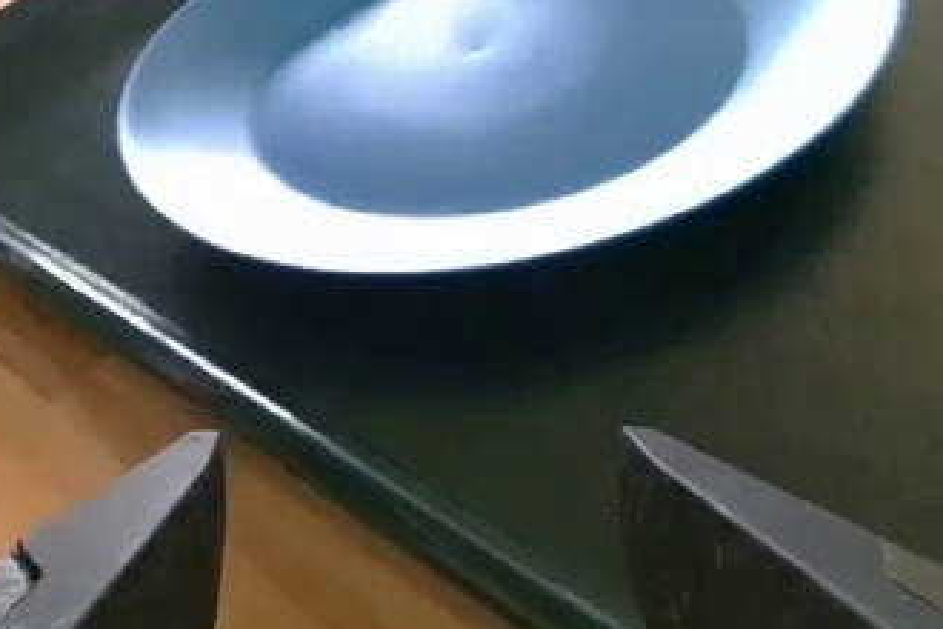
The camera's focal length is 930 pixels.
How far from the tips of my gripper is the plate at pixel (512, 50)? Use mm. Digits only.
241

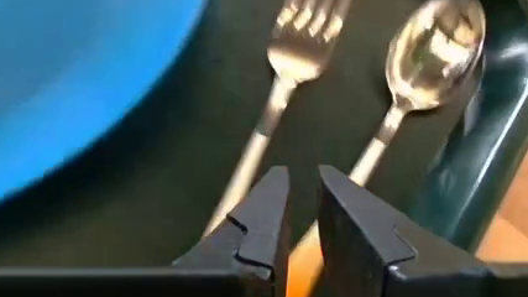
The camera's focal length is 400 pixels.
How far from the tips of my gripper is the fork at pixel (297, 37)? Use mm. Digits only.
87

